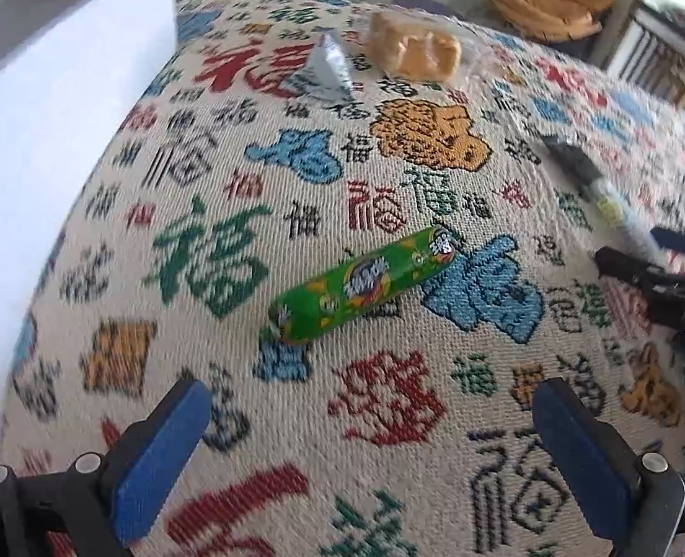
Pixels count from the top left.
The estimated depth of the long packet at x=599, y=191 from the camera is 238 millimeters.
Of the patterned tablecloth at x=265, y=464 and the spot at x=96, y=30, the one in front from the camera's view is the patterned tablecloth at x=265, y=464.
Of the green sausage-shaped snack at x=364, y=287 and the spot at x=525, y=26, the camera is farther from the spot at x=525, y=26.
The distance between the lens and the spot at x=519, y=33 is 1548 millimeters.
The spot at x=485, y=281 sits 192 millimeters from the camera.
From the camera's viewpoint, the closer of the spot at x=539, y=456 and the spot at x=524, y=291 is the spot at x=539, y=456.
